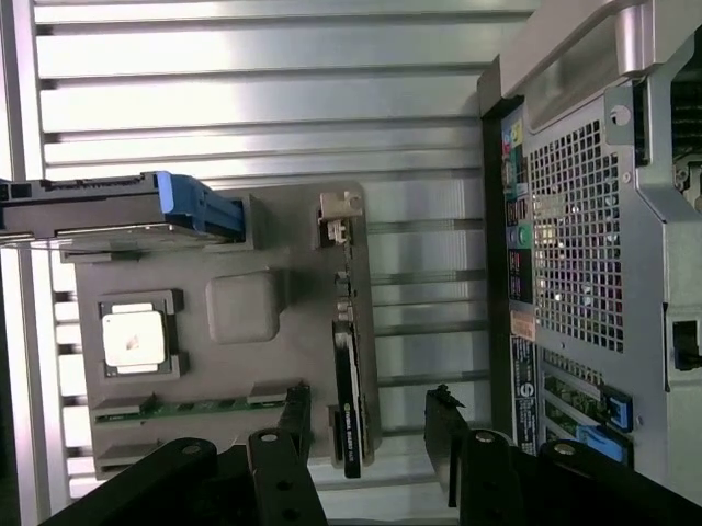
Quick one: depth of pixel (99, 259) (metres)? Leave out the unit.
0.285
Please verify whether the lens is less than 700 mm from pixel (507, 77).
yes
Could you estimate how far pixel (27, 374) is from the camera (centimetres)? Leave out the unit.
32.6
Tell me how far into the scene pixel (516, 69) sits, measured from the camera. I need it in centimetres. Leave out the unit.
25.7
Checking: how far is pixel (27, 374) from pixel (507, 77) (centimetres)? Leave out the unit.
40.3
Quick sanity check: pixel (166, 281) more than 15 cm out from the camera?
yes
